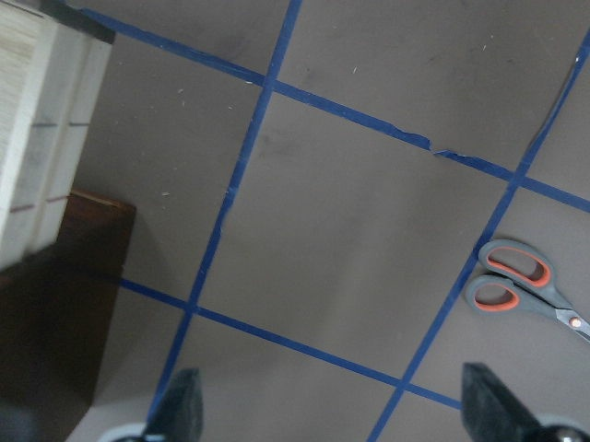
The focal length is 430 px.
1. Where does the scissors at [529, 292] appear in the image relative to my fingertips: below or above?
above
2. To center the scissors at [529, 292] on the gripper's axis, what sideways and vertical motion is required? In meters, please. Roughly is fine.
right 0.21 m and down 0.04 m
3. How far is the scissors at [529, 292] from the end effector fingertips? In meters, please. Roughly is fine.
0.33 m
